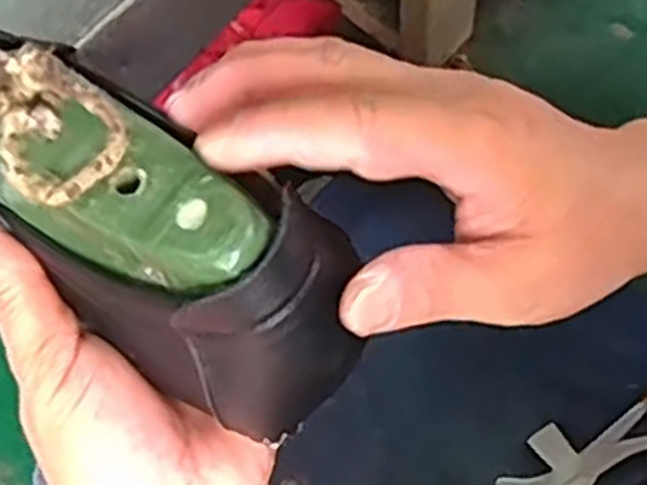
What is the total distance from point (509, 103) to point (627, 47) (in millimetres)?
1030

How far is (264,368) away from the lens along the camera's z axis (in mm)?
268

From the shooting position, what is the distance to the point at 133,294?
0.271 m

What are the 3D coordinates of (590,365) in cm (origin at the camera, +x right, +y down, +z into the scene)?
(15.3, 7.1, 49.9)

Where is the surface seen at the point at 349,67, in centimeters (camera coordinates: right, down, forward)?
(0.8, -5.2, 27.1)

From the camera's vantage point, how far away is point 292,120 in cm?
24.4

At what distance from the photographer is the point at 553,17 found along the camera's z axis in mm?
1204

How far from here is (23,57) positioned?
25.5 centimetres

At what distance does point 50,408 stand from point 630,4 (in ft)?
3.697

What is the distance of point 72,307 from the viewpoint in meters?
0.294

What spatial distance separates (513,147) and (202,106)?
0.092 meters

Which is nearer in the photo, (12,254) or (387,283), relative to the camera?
(387,283)

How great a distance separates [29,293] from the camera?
287 mm

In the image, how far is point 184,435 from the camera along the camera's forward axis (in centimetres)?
28.8

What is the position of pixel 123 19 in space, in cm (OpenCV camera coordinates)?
(-9.5, -10.6, 44.5)

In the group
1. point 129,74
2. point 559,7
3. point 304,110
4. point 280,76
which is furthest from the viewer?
point 559,7

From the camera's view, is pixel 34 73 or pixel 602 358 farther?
pixel 602 358

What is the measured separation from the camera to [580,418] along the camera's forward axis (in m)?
0.482

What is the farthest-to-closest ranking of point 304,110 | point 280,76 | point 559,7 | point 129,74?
point 559,7
point 129,74
point 280,76
point 304,110

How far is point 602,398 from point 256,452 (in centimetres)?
25.8

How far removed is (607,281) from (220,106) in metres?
0.130

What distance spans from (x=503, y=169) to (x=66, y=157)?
0.128m

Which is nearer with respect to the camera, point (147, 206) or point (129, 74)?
point (147, 206)
